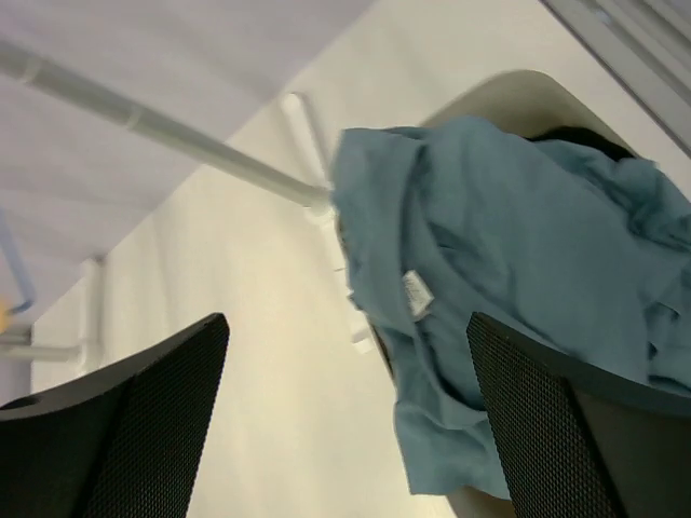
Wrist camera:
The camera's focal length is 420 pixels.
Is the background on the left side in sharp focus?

No, the far left background looks blurry.

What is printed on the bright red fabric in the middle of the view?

The fabric isn't red; it's a muted blue-grey.

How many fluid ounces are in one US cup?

8 fluid ounces

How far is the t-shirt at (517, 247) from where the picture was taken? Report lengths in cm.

approximately 24.7 cm

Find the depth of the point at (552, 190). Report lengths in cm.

approximately 24.3 cm

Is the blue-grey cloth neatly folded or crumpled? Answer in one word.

Crumpled

